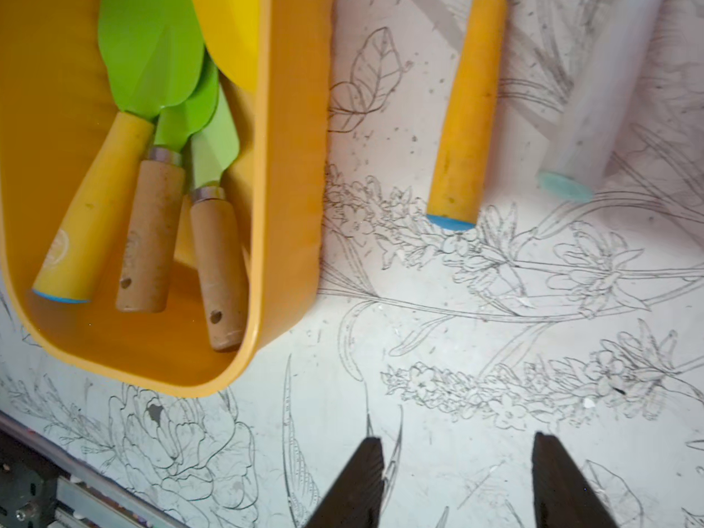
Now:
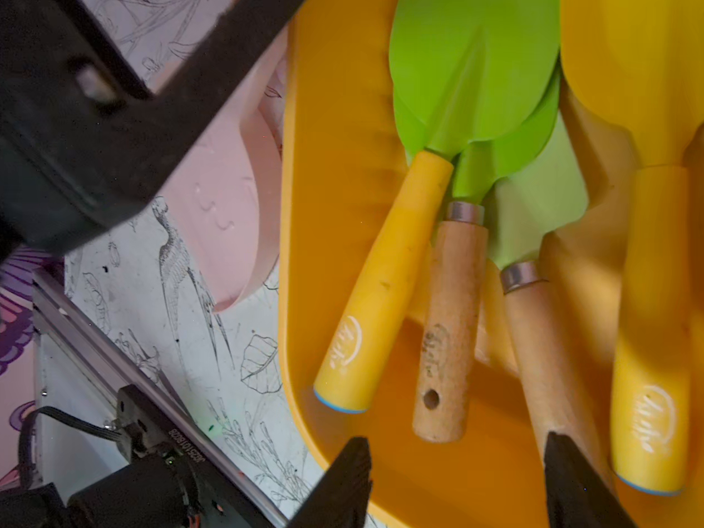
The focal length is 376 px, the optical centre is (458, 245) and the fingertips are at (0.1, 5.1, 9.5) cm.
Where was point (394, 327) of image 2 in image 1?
[103, 239]
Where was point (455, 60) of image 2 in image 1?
[152, 49]
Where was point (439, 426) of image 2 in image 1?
[131, 299]
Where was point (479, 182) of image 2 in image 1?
[175, 135]
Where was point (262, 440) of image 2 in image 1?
[47, 391]
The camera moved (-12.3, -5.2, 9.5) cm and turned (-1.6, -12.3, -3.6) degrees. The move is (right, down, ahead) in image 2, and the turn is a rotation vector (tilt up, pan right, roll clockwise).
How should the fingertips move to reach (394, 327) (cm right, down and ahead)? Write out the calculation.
Same point in image 1: (103, 239)
Lens distortion: small
Corrected for the turn = (103, 239) rotated by (1.6, 12.3, 3.6) degrees = (232, 214)
Disparity in x = 232 - 394 = -162 px
Pixels from centre = 232 - 458 = -226 px
Depth = (focal length × move right - pixels from centre × move ahead) / disparity = (376 × (-12.3) - (-226) × 9.5) / (-162) = (-4624.8 - (-2147)) / (-162) = -2477.8 / (-162) = 15.3 cm
Right of the camera ≈ -2.6 cm
Down from the camera ≈ 3.1 cm
Offset = (right, down, depth) - fingertips = (-2.6, 3.1, 15.3) - (0.1, 5.1, 9.5) = (-2.7, -2.0, 5.8) cm
If I closed now, would that point be between the fingertips? no
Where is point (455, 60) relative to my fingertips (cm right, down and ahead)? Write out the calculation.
Same point in image 1: (152, 49)
Lens distortion: small
Corrected for the turn = (152, 49) rotated by (1.6, 12.3, 3.6) degrees = (276, 48)
Disparity in x = 276 - 455 = -179 px
Pixels from centre = 276 - 458 = -182 px
Depth = (focal length × move right - pixels from centre × move ahead) / disparity = (376 × (-12.3) - (-182) × 9.5) / (-179) = (-4624.8 - (-1729)) / (-179) = -2895.8 / (-179) = 16.2 cm
Right of the camera ≈ -0.1 cm
Down from the camera ≈ -7.4 cm
Offset = (right, down, depth) - fingertips = (-0.1, -7.4, 16.2) - (0.1, 5.1, 9.5) = (-0.2, -12.5, 6.7) cm
If I closed now, would that point be between the fingertips? no
